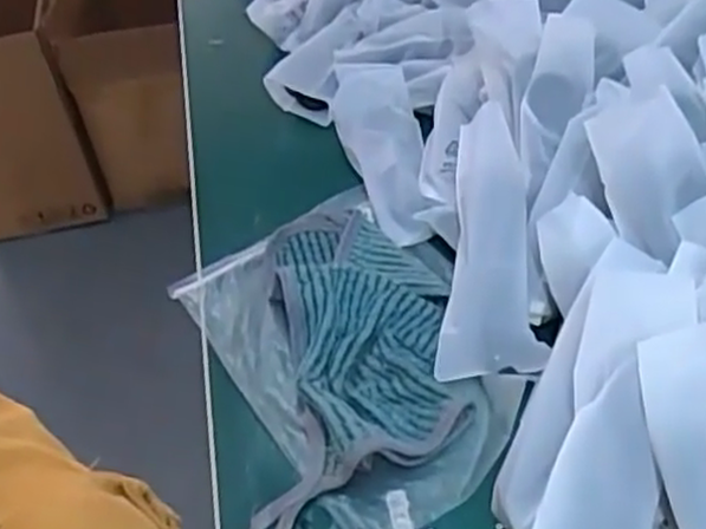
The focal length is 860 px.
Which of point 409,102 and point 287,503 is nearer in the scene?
point 287,503

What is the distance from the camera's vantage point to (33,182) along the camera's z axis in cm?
151.6

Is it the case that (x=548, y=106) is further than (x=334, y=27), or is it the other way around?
(x=334, y=27)

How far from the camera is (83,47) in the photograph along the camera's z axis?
4.696 ft

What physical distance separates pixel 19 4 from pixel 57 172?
405 millimetres

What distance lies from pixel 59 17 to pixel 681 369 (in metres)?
1.916

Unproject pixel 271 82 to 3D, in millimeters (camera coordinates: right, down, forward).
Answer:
(-58, -130, 611)

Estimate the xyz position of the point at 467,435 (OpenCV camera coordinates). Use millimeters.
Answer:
(57, 85, 432)

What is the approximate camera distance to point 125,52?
1.409m

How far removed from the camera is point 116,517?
33.1 centimetres

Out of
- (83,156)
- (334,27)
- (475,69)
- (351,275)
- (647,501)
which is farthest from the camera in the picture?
(83,156)

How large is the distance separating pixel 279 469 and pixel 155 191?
51.39 inches

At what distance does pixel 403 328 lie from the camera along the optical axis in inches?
18.37

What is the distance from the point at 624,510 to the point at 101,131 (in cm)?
140.0

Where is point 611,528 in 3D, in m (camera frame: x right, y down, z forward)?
(0.106, 0.109, 0.357)

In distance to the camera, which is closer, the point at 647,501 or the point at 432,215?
the point at 647,501

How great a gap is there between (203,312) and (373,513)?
0.512ft

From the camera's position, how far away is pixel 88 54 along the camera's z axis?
1.442 metres

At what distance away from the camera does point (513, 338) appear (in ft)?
1.469

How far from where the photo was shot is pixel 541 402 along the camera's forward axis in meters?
0.410

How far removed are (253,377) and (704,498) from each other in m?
0.230

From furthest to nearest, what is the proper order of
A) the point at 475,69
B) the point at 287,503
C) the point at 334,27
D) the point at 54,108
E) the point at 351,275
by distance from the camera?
the point at 54,108 → the point at 334,27 → the point at 475,69 → the point at 351,275 → the point at 287,503

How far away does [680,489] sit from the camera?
0.353m
